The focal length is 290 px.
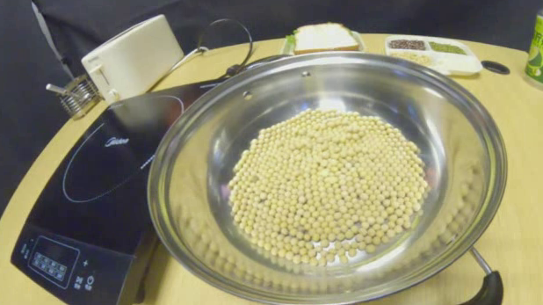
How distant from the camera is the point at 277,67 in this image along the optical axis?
288 millimetres

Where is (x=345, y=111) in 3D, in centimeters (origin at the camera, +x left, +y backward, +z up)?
(-7.4, -27.8, 4.9)

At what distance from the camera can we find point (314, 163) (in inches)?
9.76

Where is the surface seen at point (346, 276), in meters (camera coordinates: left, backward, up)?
(-0.048, -0.163, -0.091)

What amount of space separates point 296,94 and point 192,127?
112mm

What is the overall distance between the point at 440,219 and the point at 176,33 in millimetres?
859

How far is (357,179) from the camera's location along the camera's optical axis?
0.224 metres

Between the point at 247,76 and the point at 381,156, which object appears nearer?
the point at 381,156

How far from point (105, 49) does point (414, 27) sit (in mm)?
705

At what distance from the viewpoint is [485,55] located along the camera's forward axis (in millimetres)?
405

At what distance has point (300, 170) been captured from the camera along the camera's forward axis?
0.806ft

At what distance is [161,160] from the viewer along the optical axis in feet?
0.740

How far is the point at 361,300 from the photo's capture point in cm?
10.7

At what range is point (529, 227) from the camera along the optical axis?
6.27 inches

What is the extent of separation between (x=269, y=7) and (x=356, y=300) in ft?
2.515

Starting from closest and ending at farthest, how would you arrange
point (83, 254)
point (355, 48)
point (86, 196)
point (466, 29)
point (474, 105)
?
1. point (474, 105)
2. point (83, 254)
3. point (86, 196)
4. point (355, 48)
5. point (466, 29)

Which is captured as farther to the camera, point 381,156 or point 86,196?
point 86,196

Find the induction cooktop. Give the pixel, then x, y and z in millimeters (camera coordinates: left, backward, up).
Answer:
[102, 196], at (187, -266, -43)

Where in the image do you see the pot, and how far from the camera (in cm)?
[326, 178], 23.3 cm
